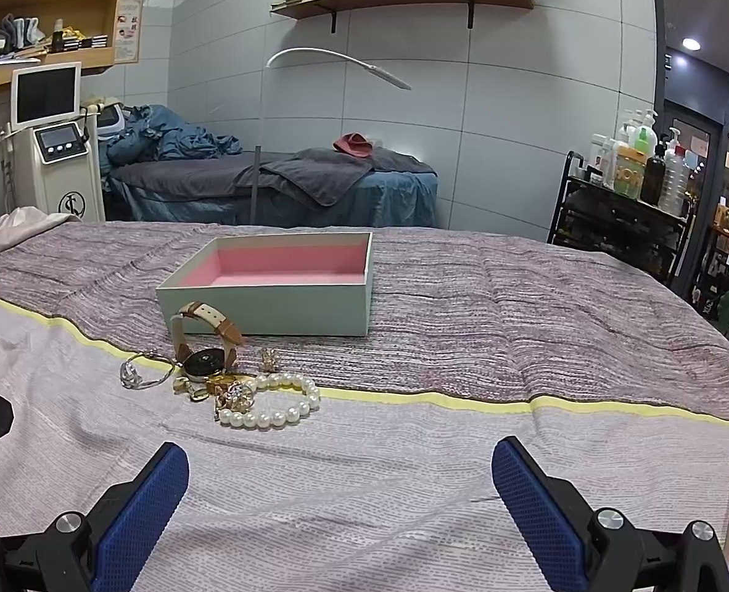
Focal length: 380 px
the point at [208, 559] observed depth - 13.1 cm
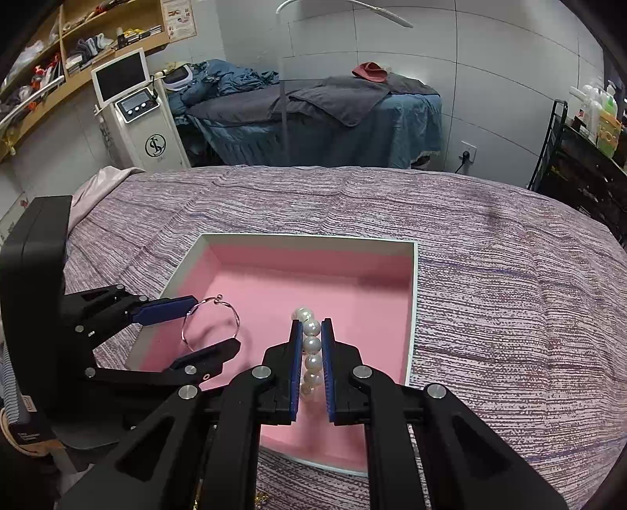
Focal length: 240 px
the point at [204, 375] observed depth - 11.9 cm
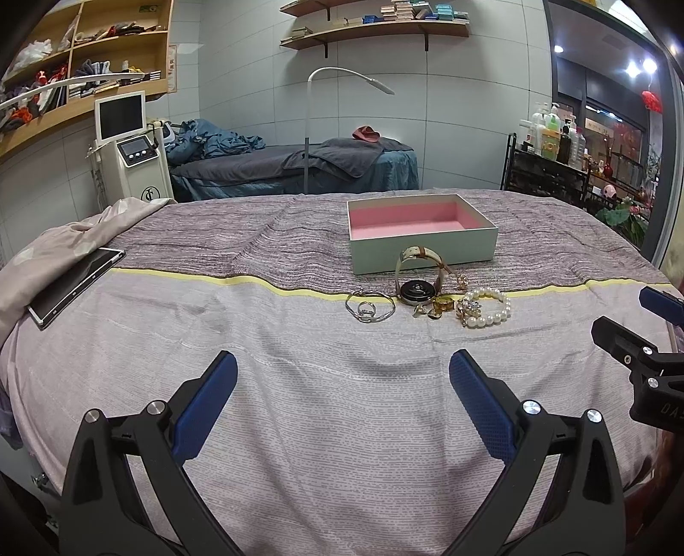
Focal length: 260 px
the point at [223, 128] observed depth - 209.6 cm
